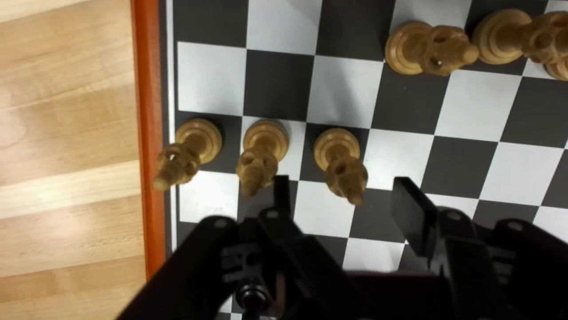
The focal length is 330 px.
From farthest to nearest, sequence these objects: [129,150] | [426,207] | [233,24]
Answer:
[129,150], [233,24], [426,207]

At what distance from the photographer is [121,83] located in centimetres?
21.7

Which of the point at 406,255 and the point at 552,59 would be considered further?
the point at 406,255

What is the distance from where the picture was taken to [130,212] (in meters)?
0.252

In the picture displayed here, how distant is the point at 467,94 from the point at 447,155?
0.039 m

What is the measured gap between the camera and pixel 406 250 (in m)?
0.233

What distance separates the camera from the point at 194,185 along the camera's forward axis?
0.220m

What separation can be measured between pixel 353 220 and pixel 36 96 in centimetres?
23.4

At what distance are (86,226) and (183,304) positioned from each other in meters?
0.222

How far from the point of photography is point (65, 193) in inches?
9.78

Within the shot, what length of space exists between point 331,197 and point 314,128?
5.0cm

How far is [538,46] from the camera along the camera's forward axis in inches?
5.41

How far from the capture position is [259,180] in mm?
162

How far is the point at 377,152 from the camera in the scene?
20.7cm

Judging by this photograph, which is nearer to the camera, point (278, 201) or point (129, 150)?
point (278, 201)

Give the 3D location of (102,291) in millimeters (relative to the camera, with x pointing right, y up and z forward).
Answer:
(-157, -113, 281)

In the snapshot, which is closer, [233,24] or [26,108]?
[233,24]

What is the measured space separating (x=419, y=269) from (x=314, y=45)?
0.574ft

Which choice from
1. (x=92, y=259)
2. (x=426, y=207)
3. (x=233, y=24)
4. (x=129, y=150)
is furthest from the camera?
(x=92, y=259)

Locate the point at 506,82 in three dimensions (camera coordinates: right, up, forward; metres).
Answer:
(0.129, 0.046, 0.189)

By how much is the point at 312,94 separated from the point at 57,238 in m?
0.235

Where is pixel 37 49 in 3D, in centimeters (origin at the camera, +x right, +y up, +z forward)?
(-16.0, 7.2, 21.1)

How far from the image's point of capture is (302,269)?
87mm
